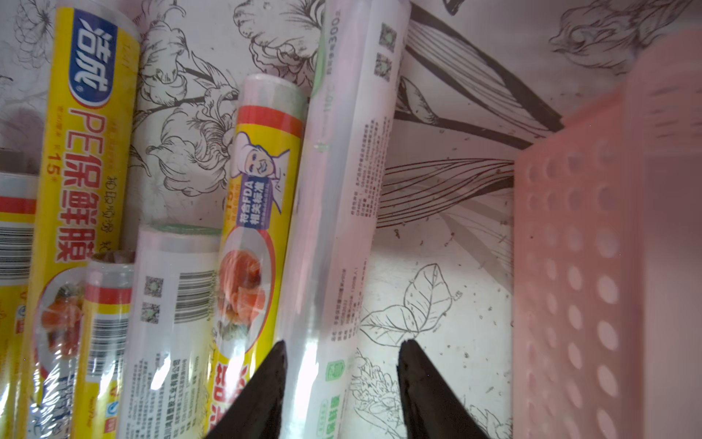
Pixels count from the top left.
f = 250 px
The gap from the gripper tips to the silvery-white roll at (344, 171) is around 0.076m.
